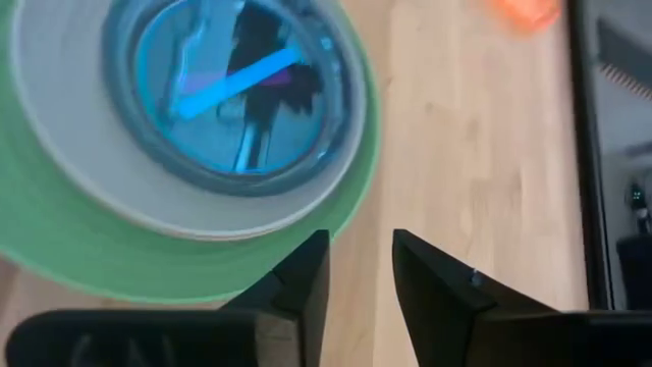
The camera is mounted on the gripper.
fingertips to the large green plate located at (x=61, y=240), forward component along the tool axis only?
1) 1.4 cm 2) 6.6 cm 3) 2.3 cm 4) 3.9 cm
4
wrist camera: gripper needs up or down to point at the pale plate located at (x=70, y=133)?
1) down 2) up
2
Would the gripper have to move left or right to meet the small blue plate located at (x=229, y=97)?
1) left 2) right
1
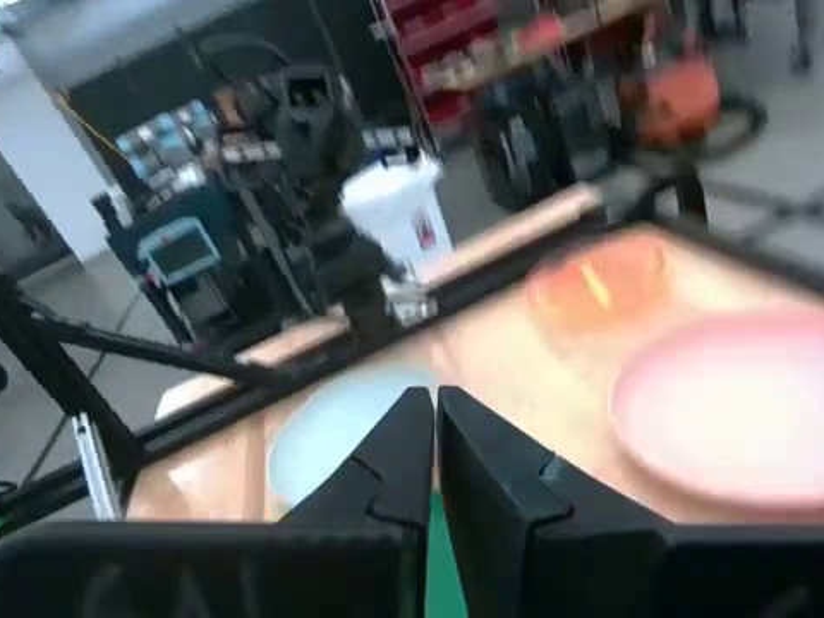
fingertips to the pink plate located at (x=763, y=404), forward component along the tool axis only?
1) 26.1 cm 2) 16.6 cm
1
Would the gripper have to move left or right to meet the pink plate?
1) left 2) right
2
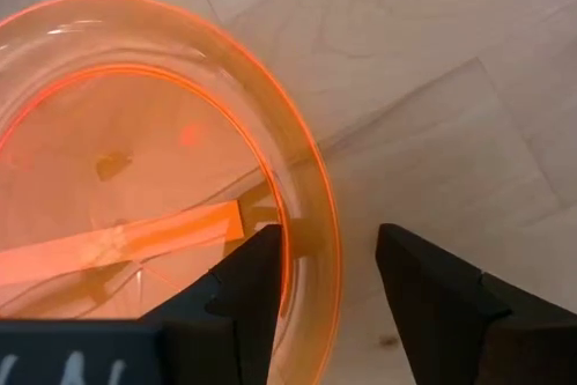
fingertips to the small orange plate located at (x=119, y=200), forward component along the tool axis only?
1) 2.2 cm 2) 3.7 cm
1
Would the gripper have to move left or right to meet the small orange plate located at (x=119, y=200)?
1) left 2) right
1
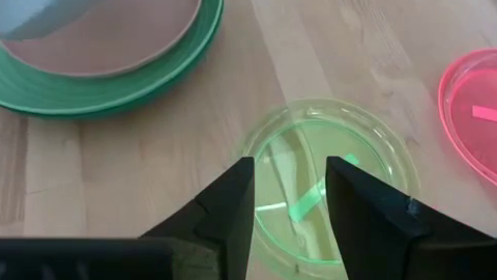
fingertips to the pink plate located at (x=136, y=27), forward component along the tool axis only?
1) 22.4 cm 2) 78.5 cm 3) 147.0 cm 4) 41.9 cm
1
Would the gripper have to move left or right to meet the pink plate located at (x=136, y=27)?
1) left 2) right
1
